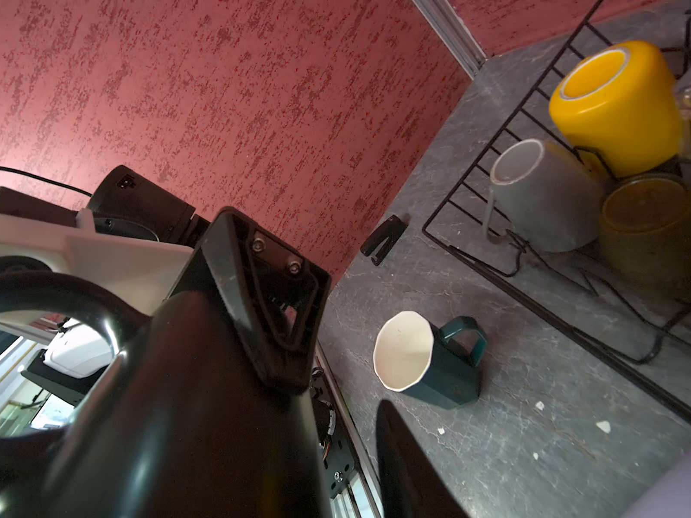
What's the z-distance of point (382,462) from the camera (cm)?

7

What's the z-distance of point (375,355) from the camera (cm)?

36

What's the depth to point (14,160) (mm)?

474

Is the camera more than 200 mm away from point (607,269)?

yep

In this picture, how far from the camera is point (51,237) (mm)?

108

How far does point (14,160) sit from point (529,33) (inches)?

40

